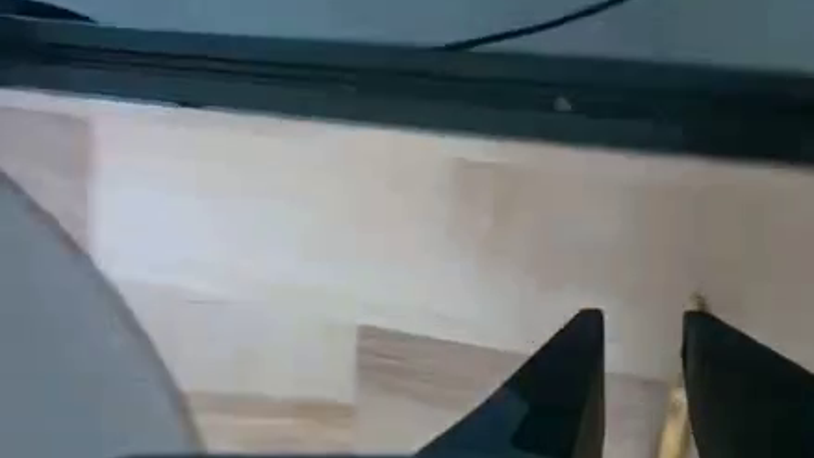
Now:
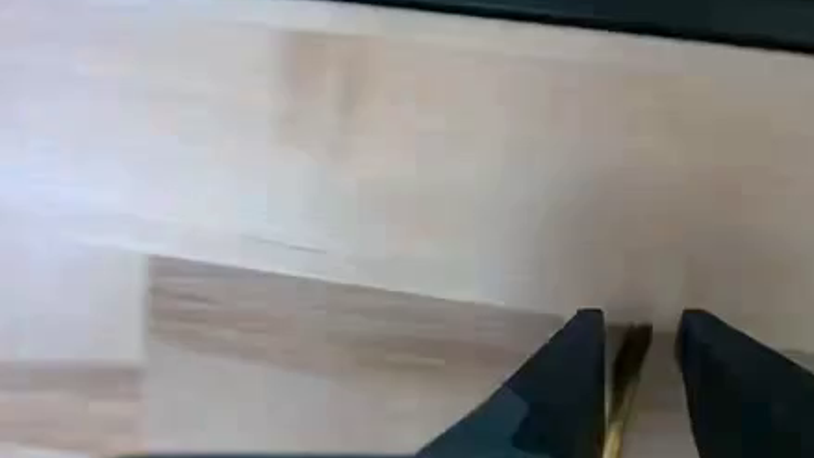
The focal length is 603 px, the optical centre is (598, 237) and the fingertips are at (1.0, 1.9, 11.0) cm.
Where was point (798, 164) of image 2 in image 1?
out of view
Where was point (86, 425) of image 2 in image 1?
[313, 444]
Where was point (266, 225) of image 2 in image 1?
[443, 306]
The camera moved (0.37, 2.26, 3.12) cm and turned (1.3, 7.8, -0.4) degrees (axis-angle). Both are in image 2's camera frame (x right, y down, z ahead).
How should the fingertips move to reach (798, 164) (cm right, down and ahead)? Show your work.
Same point in image 1: out of view, so can't triangulate
Depth by eye ≈ 10.7 cm
Right of the camera = (x - centre x) * depth / focal length = (798 - 598) * 10.7 / 603 = 3.5 cm
Down from the camera = (y - centre y) * depth / focal length = (164 - 237) * 10.7 / 603 = -1.3 cm
Offset = (right, down, depth) - fingertips = (3.5, -1.3, 10.7) - (1.0, 1.9, 11.0) = (2.5, -3.2, -0.3) cm
Would closing now pinch that exact spot? no
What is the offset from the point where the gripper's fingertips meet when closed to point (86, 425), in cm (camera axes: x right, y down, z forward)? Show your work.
Same point in image 1: (313, 444)
Lens distortion: small
Corrected for the turn = (313, 444) rotated by (-1.3, -7.8, 0.4) degrees = (200, 474)
Parallax in x = 200 - 86 = 114 px
Pixels from centre = 200 - 598 = -398 px
Depth = (focal length * move right - pixels from centre * move ahead) / parallax = (603 * 0.37 - (-398) * 3.12) / 114 = (223.11 - (-1241.76)) / 114 = 1464.87 / 114 = 12.8 cm
Right of the camera = (x - centre x) * depth / focal length = (86 - 598) * 12.8 / 603 = -10.9 cm
Down from the camera = (y - centre y) * depth / focal length = (425 - 237) * 12.8 / 603 = 4.0 cm
Offset = (right, down, depth) - fingertips = (-10.9, 4.0, 12.8) - (1.0, 1.9, 11.0) = (-11.9, 2.1, 1.8) cm
Would closing now pinch that exact spot? no
